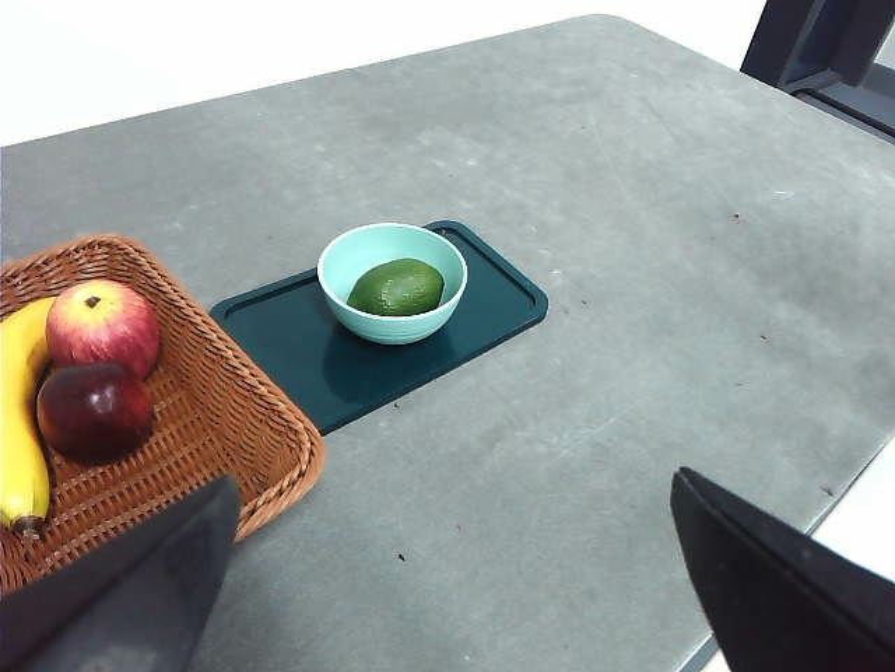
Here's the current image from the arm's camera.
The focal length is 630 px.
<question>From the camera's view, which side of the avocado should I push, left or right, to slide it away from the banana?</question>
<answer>left</answer>
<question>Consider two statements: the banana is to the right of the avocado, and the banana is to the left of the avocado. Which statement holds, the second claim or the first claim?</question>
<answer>the second claim</answer>
